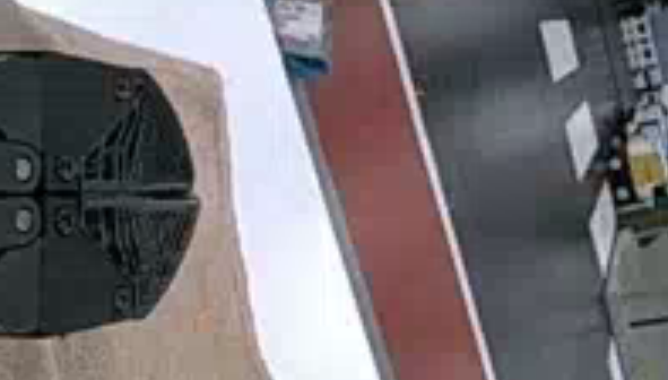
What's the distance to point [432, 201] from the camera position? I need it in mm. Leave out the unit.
3056
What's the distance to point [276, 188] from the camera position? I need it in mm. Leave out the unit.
493
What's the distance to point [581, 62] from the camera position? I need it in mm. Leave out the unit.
8210
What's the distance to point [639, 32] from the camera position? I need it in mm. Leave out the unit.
12602
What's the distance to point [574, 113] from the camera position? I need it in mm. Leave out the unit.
6971
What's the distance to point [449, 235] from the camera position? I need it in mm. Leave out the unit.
3165
